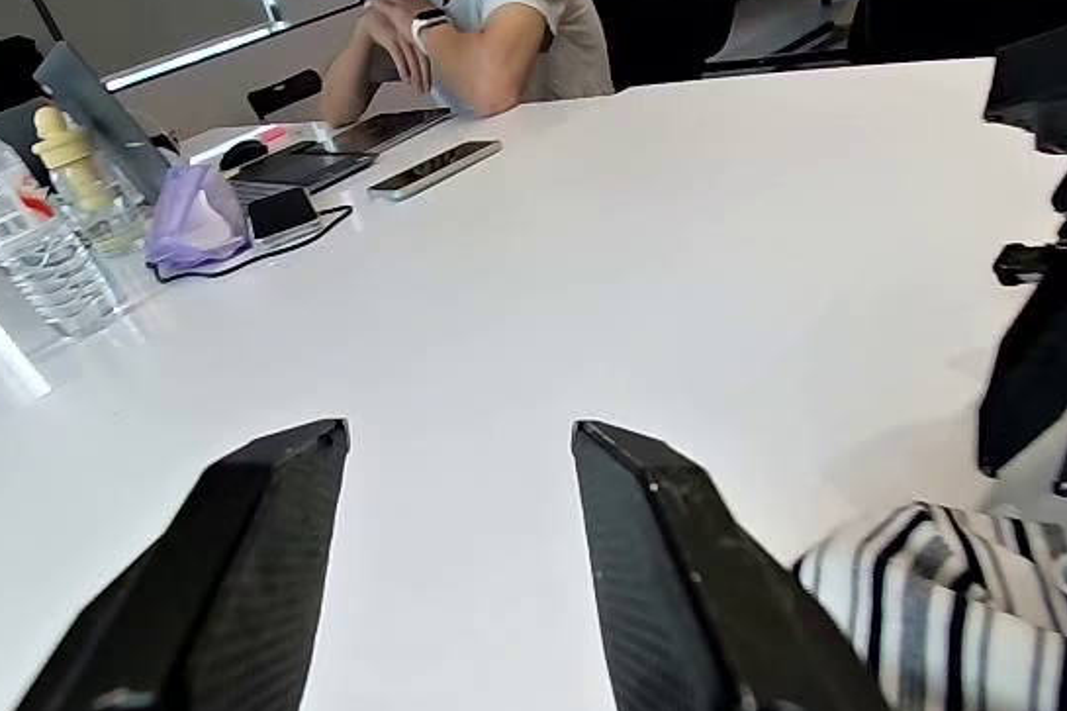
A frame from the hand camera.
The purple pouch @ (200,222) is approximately 11.1 centimeters in width.
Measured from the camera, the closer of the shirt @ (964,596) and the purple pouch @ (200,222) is the shirt.
